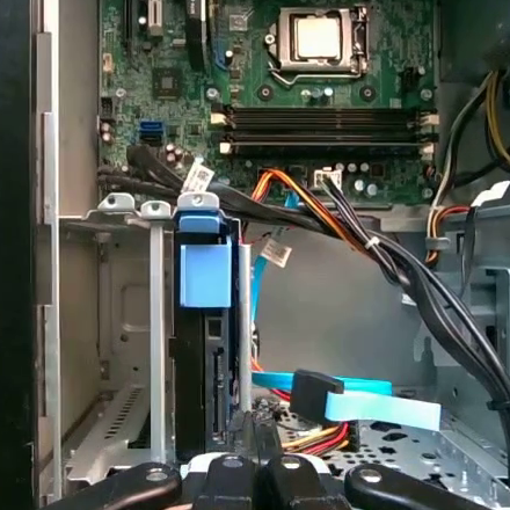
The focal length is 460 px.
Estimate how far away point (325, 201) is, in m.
0.31
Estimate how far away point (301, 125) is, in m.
0.32
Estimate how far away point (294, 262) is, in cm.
35.0
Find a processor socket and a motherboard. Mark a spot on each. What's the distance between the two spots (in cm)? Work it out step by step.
Processor socket: at (311, 39), depth ≈ 32.6 cm
Motherboard: at (241, 71), depth ≈ 33.0 cm
Offset in the image plane ≈ 5.4 cm
Depth offset = 33.0 − 32.6 = 0.4 cm
Straight-line distance = √(offset in the image plane² + depth offset²) = √(5.4² + 0.4²) = 5.4 cm
